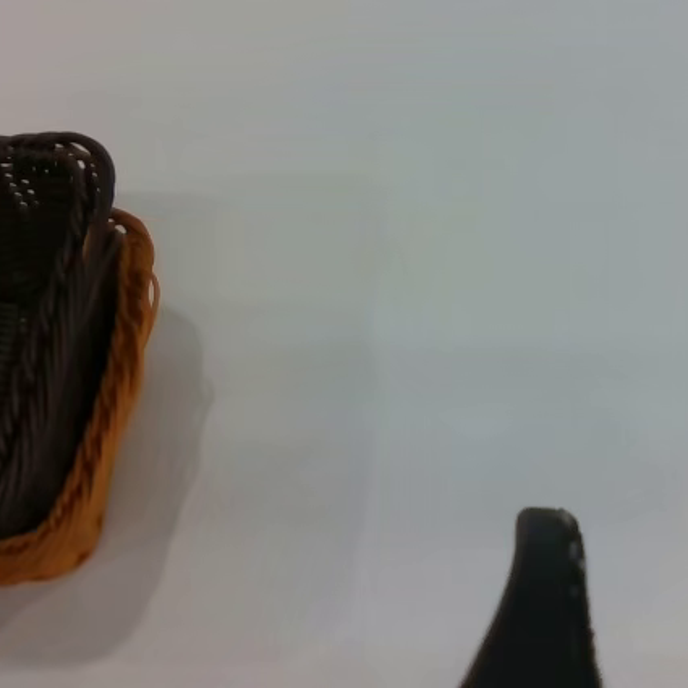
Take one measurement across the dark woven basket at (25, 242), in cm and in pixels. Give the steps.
Actual size ≈ 17.7 cm
Edges: (25, 136), (25, 530)
Size in pixels = 530 − 136 = 394 px
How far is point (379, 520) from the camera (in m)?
0.500
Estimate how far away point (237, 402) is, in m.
0.541
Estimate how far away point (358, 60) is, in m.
0.695
